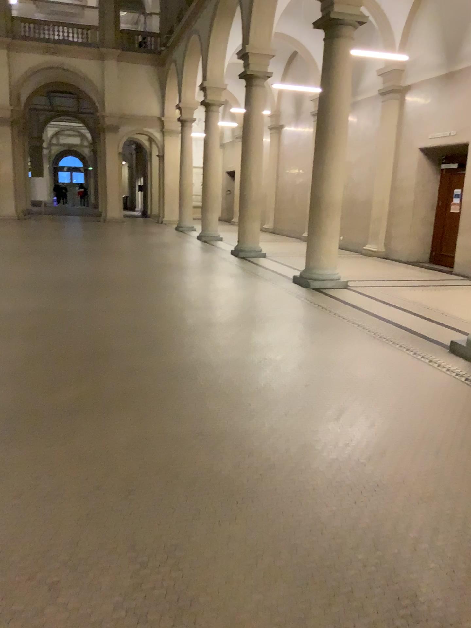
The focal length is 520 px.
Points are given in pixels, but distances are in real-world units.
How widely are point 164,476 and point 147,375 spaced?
158 cm

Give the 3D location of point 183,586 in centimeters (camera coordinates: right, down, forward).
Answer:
(-20, 108, 202)

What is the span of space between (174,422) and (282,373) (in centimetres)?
133

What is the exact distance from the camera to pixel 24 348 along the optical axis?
4.78 m

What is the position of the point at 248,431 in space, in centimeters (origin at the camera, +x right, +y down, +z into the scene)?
(9, 81, 338)

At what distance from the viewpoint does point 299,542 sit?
231 cm

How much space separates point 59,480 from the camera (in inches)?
107

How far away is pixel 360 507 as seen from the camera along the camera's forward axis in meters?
2.59

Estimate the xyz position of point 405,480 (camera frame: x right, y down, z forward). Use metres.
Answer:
(0.93, 0.95, 2.86)

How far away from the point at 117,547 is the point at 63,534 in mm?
260

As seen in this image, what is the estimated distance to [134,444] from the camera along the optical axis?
10.3 feet

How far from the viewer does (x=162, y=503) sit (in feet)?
8.41

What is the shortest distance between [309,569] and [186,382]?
2221mm

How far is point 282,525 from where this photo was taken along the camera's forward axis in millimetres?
2424

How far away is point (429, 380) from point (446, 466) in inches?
60.5

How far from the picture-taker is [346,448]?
3.19m

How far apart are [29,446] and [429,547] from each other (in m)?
2.21

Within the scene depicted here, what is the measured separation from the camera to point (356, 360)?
16.1 feet
